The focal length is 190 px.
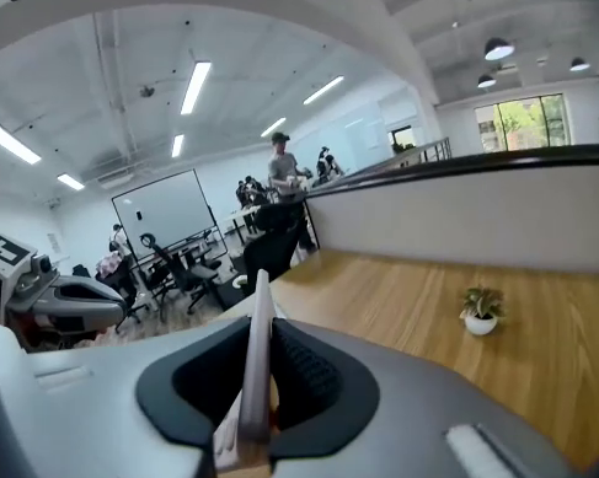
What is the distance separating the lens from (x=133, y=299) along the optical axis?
199.8 cm

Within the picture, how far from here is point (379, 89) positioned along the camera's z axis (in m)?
3.925

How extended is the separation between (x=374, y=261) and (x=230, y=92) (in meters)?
4.972

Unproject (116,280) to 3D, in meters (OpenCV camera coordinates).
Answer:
(-2.363, 0.589, 1.692)

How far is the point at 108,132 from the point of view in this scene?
2309mm

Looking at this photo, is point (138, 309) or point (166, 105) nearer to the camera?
point (138, 309)

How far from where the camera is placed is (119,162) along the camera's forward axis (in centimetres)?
336.0

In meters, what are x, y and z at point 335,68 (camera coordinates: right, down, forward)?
(1.134, -4.471, 3.871)

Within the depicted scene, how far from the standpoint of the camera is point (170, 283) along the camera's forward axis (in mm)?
2826

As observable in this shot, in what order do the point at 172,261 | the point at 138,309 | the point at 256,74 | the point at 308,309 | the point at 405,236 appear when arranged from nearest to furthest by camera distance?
the point at 308,309 < the point at 405,236 < the point at 172,261 < the point at 138,309 < the point at 256,74

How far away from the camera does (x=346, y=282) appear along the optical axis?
0.577 m

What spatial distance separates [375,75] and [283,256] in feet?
18.119

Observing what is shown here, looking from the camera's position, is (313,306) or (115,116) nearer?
(313,306)

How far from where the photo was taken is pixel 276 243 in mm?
987

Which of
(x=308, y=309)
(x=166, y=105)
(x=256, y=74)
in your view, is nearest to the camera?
(x=308, y=309)

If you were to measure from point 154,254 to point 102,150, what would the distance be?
3549mm

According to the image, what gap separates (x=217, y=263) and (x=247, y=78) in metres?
4.111

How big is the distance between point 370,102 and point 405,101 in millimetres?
1017

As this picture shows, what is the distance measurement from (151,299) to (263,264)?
8.434 feet

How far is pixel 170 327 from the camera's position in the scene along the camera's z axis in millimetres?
1828

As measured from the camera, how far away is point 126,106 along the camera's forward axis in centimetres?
201.8

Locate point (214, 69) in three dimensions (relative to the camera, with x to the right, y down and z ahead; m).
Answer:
(-1.491, -3.293, 2.524)
